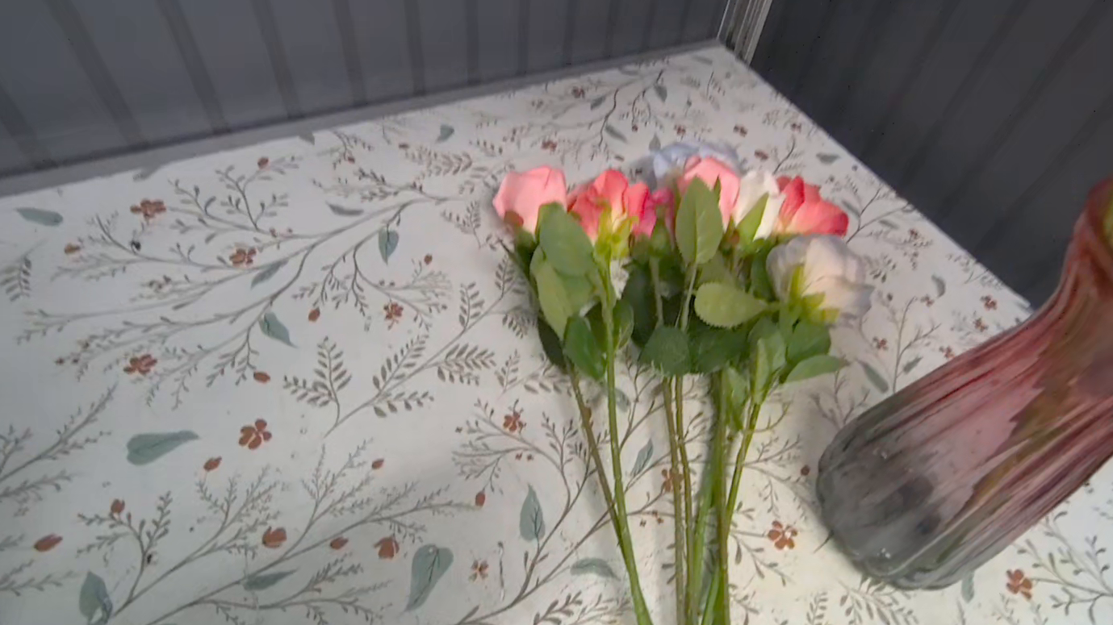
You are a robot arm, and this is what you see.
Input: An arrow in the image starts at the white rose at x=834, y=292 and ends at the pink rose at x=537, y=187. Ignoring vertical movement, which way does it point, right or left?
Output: Left
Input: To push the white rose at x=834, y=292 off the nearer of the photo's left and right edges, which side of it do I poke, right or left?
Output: Left
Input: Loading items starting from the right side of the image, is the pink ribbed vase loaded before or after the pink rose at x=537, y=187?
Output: Before
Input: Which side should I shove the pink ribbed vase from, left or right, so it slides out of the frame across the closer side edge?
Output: Left
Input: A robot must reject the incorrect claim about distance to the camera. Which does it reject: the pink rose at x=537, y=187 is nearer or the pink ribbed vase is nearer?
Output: The pink rose is nearer
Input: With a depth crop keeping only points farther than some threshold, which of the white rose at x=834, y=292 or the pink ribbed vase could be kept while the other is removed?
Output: The white rose
